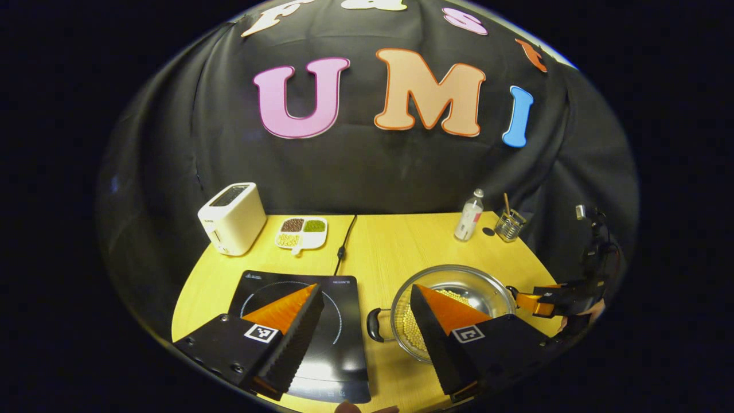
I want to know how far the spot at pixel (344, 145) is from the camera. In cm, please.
~51.9 cm
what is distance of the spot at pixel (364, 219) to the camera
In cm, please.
~63.1 cm
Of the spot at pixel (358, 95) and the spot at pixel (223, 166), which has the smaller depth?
The spot at pixel (358, 95)
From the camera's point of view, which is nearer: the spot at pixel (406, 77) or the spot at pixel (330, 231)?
The spot at pixel (406, 77)
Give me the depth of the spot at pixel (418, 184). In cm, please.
~61.0 cm
